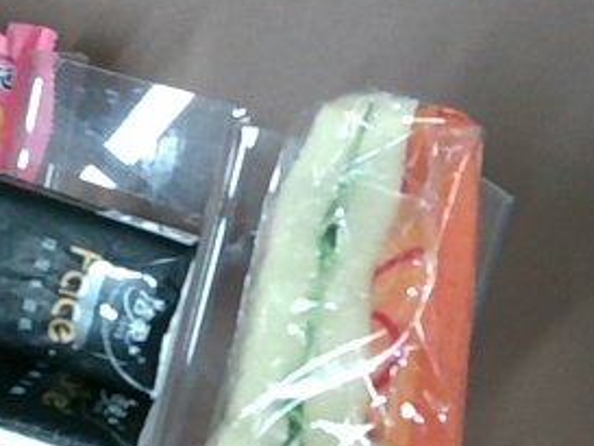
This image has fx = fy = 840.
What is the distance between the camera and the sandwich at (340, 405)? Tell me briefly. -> Roughly 0.163 m.
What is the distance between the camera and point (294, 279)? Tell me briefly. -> Roughly 0.180 m.
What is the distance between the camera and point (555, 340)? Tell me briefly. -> Roughly 0.378 m.
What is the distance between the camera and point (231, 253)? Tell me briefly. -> Roughly 0.263 m.
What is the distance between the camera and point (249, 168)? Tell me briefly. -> Roughly 0.255 m.
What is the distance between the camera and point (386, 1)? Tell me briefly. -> Roughly 0.364 m.
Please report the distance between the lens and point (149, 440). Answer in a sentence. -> It's about 0.257 m away.
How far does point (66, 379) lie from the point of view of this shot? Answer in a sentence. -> The depth is 0.275 m.
